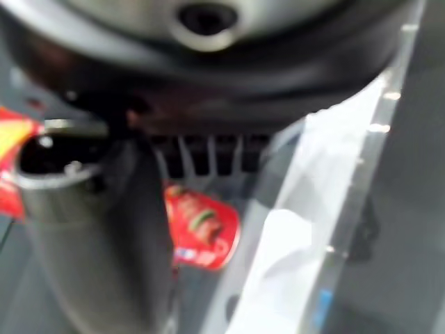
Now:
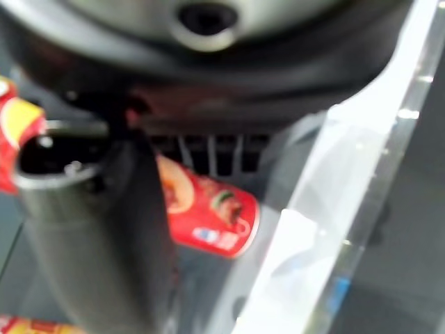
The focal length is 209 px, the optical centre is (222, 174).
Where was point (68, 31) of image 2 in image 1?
on the gripper
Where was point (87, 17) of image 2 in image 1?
on the gripper
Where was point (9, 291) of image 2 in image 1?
out of view
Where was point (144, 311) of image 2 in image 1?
on the gripper
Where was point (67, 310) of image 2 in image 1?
on the gripper
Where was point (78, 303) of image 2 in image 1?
on the gripper
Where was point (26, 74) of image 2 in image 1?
on the gripper
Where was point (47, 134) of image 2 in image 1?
on the gripper
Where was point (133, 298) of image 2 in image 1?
on the gripper
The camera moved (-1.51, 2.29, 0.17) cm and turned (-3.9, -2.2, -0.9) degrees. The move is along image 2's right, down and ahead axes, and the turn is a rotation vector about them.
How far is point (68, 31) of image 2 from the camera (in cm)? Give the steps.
In image 1: it moves with the camera, so can't triangulate
Depth ≈ 3.9 cm
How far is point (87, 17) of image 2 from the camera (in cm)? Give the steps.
In image 1: it moves with the camera, so can't triangulate
Depth ≈ 3.8 cm
